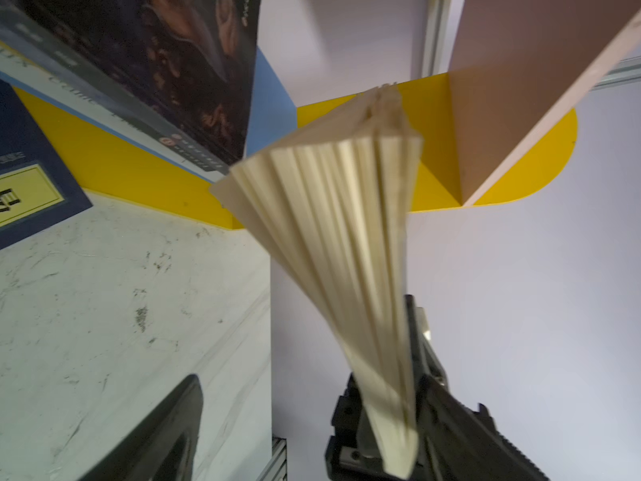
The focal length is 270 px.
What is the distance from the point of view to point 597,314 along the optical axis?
0.530 meters

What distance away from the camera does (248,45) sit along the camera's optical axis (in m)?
0.184

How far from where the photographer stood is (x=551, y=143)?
0.371 meters

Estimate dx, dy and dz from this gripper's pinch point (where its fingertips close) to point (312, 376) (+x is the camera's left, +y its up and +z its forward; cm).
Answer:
(1.8, -26.5, 57.9)

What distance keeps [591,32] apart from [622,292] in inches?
24.22

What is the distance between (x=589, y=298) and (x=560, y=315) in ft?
0.192

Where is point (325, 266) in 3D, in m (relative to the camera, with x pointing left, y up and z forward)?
(-0.001, -0.007, 0.074)

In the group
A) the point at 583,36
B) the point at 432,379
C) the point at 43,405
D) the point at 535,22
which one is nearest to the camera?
the point at 432,379

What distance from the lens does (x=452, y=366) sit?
59.5cm

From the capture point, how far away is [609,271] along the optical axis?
1.746ft

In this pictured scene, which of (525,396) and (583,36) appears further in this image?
(525,396)

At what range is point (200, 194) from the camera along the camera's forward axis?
1.393 feet

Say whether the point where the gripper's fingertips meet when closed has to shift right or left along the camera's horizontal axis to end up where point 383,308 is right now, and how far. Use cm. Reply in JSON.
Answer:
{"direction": "right", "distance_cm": 2.1}

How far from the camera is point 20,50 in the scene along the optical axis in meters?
0.088

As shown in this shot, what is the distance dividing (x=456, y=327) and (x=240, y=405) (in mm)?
468

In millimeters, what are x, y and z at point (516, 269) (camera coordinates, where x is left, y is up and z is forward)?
(-408, -57, 578)

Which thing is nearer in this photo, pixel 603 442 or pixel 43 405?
pixel 43 405

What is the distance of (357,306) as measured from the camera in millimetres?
75

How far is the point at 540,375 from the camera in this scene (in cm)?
54.6

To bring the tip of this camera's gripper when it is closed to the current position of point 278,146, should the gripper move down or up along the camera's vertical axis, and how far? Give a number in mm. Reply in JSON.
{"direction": "up", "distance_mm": 71}

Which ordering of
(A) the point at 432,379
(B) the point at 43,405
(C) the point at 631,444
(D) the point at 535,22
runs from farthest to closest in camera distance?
(C) the point at 631,444 > (B) the point at 43,405 > (D) the point at 535,22 > (A) the point at 432,379

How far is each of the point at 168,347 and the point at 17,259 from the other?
189mm

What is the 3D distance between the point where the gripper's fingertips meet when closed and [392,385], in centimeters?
2.9

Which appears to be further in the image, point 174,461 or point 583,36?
point 583,36

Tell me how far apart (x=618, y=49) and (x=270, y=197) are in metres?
0.169

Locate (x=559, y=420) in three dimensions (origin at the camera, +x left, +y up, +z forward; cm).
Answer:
(-45.2, -31.7, 52.9)

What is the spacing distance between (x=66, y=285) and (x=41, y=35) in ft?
0.823
